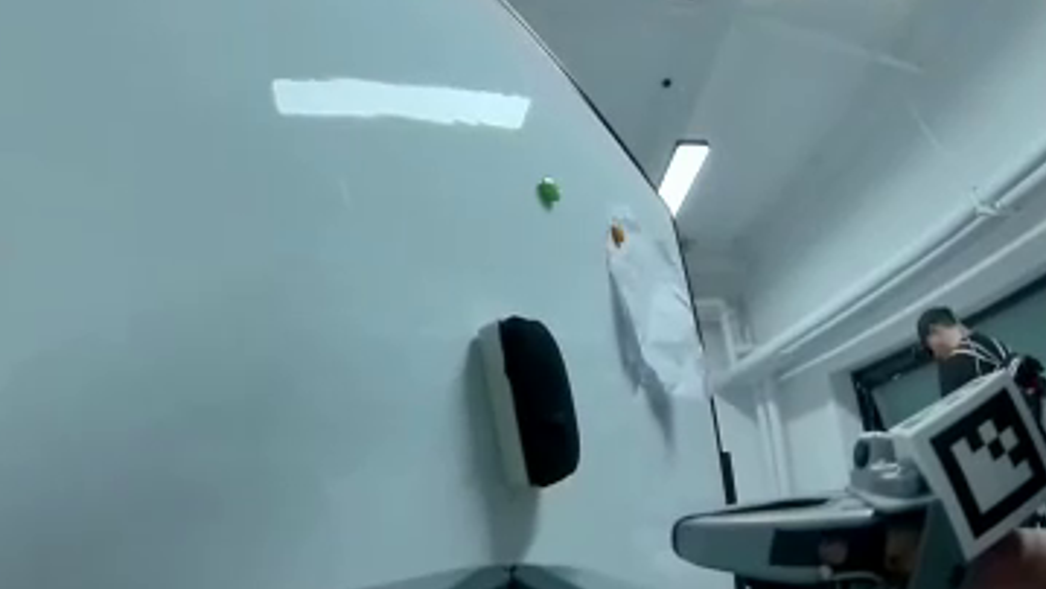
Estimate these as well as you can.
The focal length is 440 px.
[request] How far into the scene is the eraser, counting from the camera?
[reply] 11.1 inches
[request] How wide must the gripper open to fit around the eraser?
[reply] 2.2 inches
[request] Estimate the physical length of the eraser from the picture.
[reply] 4.5 inches
